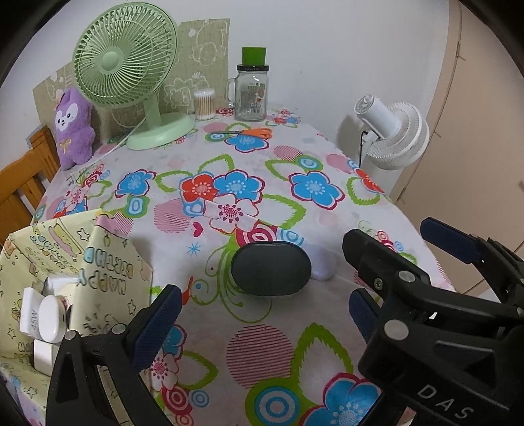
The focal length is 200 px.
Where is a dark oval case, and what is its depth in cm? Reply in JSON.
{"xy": [271, 269], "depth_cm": 18.0}
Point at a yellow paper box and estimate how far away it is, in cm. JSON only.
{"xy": [98, 272], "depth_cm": 9.3}
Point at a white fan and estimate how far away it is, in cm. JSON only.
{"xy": [393, 134], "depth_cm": 52.4}
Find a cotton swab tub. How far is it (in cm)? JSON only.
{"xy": [205, 104], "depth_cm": 40.8}
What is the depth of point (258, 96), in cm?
37.9
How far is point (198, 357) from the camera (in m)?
0.14
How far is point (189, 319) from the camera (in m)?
0.16
